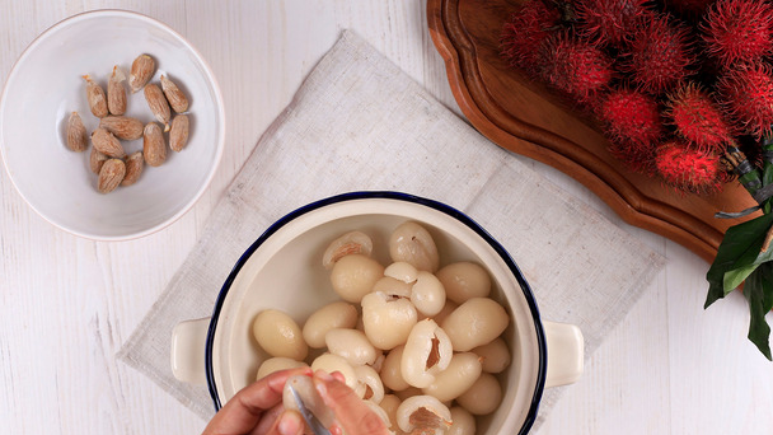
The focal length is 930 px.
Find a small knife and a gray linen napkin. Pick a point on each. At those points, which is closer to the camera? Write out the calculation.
Small knife: at (313, 422), depth ≈ 53.8 cm
Gray linen napkin: at (420, 160), depth ≈ 72.7 cm
Compare the depths: 53.8 < 72.7
Closer: small knife
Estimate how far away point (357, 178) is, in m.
0.725
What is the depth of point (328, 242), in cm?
65.3
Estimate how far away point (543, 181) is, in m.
0.722
